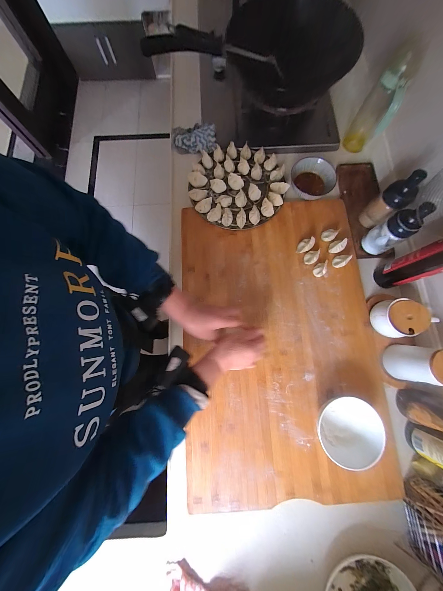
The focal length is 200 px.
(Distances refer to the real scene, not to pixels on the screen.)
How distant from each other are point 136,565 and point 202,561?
0.13m

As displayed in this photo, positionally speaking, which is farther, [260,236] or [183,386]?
[260,236]

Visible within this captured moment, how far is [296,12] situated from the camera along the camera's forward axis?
0.61 metres

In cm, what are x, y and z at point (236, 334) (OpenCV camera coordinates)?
(2.9, 7.4, 38.5)

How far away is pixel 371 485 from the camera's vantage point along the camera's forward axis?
1.379ft

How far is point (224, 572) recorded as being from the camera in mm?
410

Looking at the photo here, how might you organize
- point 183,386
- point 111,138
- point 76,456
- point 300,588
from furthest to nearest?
point 111,138, point 300,588, point 183,386, point 76,456

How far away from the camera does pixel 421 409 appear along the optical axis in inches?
15.96

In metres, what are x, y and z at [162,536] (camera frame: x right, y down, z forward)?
(-0.124, 0.504, 0.422)

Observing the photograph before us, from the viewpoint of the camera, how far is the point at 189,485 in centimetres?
41.8

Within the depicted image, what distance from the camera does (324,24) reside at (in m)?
0.66

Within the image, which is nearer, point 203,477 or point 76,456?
point 76,456

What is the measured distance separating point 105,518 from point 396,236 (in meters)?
0.69

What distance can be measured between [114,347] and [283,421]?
38.4cm

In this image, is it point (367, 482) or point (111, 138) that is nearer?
point (367, 482)

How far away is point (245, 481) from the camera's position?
1.367 feet

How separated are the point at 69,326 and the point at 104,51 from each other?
278.1cm

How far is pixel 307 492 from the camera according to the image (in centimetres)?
41.4

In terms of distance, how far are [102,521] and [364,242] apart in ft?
2.33

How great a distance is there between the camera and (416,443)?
420mm

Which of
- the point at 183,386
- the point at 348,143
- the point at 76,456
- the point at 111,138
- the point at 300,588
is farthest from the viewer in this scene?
the point at 111,138

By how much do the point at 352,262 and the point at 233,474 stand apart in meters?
0.57

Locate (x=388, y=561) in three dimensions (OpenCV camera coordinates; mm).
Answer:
(318, 506, 384)
